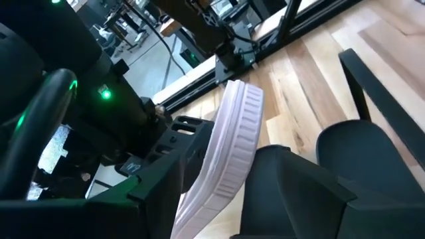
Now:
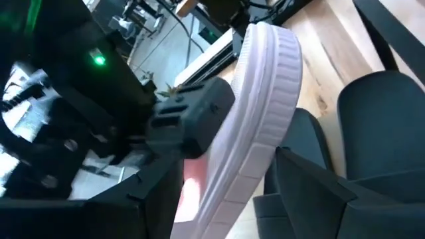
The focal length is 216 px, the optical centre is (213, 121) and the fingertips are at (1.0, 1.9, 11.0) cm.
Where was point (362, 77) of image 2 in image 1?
[338, 123]
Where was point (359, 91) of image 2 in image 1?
[337, 136]
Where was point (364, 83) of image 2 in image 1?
[342, 130]
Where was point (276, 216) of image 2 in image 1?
out of view
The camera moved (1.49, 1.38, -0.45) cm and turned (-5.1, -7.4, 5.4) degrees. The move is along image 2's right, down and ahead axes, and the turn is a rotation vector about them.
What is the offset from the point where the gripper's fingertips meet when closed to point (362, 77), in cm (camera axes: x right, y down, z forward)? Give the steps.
Match in image 1: (338, 123)
Lens distortion: small
Without the rotation = (338, 123) rotated by (5.1, 7.4, -5.4) degrees = (378, 89)
Disparity in x = 378 − 362 = 16 px
Pixels from centre = 378 − 213 = 165 px
Depth = (focal length × move right − pixels from centre × move ahead) ÷ disparity = (216 × 1.49 − 165 × (-0.45)) ÷ 16 = (321.84 − (-74.25)) ÷ 16 = 396.09 ÷ 16 = 24.8 cm
Right of the camera ≈ 17.3 cm
Down from the camera ≈ -5.1 cm
Offset = (right, down, depth) − fingertips = (17.3, -5.1, 24.8) − (1.0, 1.9, 11.0) = (16.3, -7.0, 13.8) cm
Would closing now pinch that exact spot? no
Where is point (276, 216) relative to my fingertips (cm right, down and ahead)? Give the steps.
Match in image 1: out of view, so can't triangulate
Depth ≈ 21.8 cm
Right of the camera = (x − centre x) × depth ÷ focal length = (276 − 213) × 21.8 ÷ 216 = 6.4 cm
Down from the camera = (y − centre y) × depth ÷ focal length = (216 − 121) × 21.8 ÷ 216 = 9.6 cm
Offset = (right, down, depth) − fingertips = (6.4, 9.6, 21.8) − (1.0, 1.9, 11.0) = (5.4, 7.7, 10.8) cm
Would closing now pinch that exact spot? no
